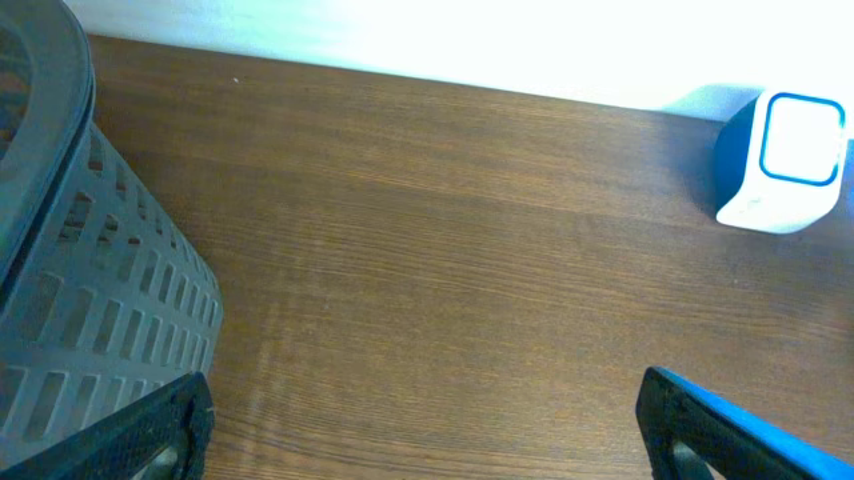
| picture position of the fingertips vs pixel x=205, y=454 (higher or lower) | higher |
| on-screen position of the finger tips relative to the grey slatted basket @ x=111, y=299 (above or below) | below |
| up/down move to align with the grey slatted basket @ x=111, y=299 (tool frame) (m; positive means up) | -0.052 |
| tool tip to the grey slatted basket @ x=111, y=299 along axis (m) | 0.114 |
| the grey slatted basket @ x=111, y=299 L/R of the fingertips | left |
